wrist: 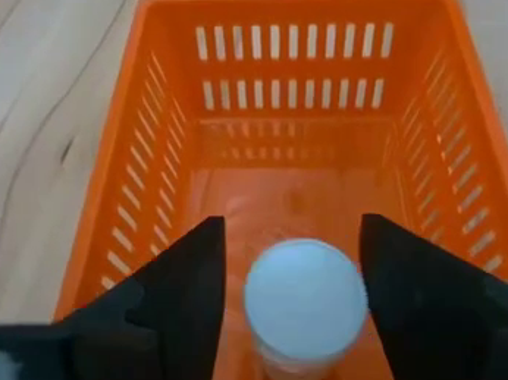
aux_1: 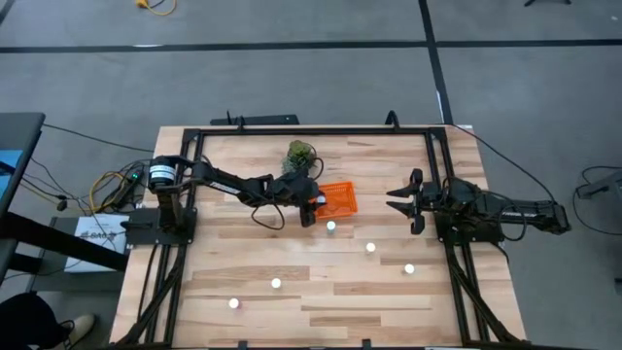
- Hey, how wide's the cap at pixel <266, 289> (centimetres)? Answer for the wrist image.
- Around 2.1 centimeters across.
